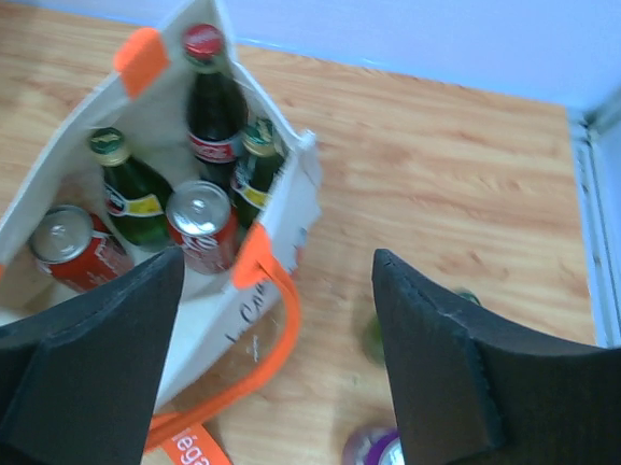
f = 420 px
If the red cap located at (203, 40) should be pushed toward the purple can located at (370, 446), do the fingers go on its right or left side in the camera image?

Left

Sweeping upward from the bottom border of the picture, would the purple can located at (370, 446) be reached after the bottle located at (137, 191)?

No

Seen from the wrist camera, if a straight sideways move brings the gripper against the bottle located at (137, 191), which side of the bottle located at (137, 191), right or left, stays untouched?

Left

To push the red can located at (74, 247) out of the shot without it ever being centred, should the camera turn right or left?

Right

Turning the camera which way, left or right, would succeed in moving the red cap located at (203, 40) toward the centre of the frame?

Left

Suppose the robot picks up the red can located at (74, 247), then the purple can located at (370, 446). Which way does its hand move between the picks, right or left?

Right

